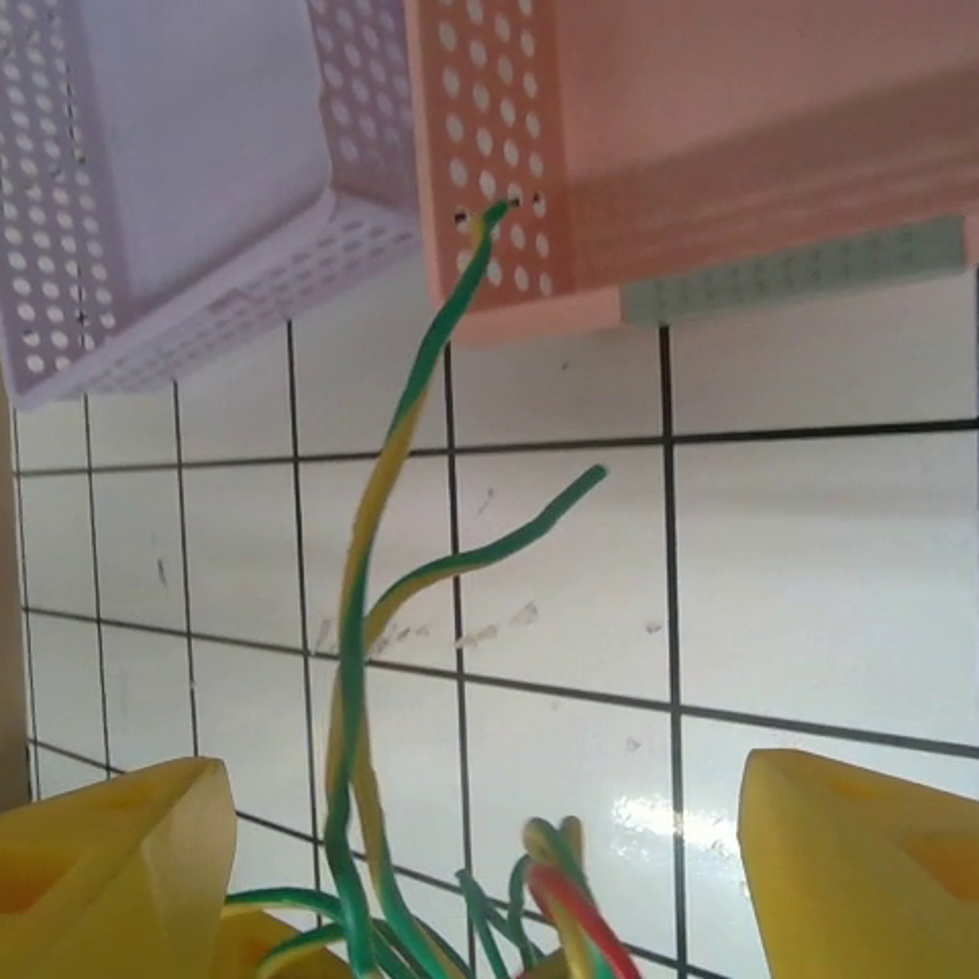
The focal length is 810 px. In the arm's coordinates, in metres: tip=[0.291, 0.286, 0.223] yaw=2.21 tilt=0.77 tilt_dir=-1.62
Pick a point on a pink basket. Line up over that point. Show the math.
Pink basket: pixel (674, 137)
Where the gripper would land: (864, 594)
Offset right in the picture ≈ -0.057 m
Offset up in the picture ≈ 0.161 m
Picture right, in the arm's axes = (cos(yaw), sin(yaw)) = (cos(2.21), sin(2.21)) = (-0.597, 0.803)
Picture up, in the arm's axes = (-sin(yaw), cos(yaw)) = (-0.803, -0.597)
Move = offset right * picture right + offset up * picture up = -0.057 * (-0.597, 0.803) + 0.161 * (-0.803, -0.597) = (-0.095, -0.142) m
New position = tip + move = (0.291, 0.286) + (-0.095, -0.142) = (0.196, 0.144) m
Distance to move = sqrt((-0.095)^2 + (-0.142)^2) = 0.171 m
Lined up to begin with (within 0.02 m)? 0.171 >= 0.02, so no
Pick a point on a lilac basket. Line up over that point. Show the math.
Lilac basket: pixel (192, 168)
Where the gripper would land: (864, 594)
Offset right in the picture ≈ -0.331 m
Offset up in the picture ≈ 0.219 m
Picture right, in the arm's axes = (cos(yaw), sin(yaw)) = (cos(2.21), sin(2.21)) = (-0.597, 0.803)
Picture up, in the arm's axes = (-sin(yaw), cos(yaw)) = (-0.803, -0.597)
Move = offset right * picture right + offset up * picture up = -0.331 * (-0.597, 0.803) + 0.219 * (-0.803, -0.597) = (0.022, -0.397) m
New position = tip + move = (0.291, 0.286) + (0.022, -0.397) = (0.313, -0.111) m
Distance to move = sqrt(0.022^2 + (-0.397)^2) = 0.398 m
Lined up to begin with (within 0.02 m)? 0.398 >= 0.02, so no
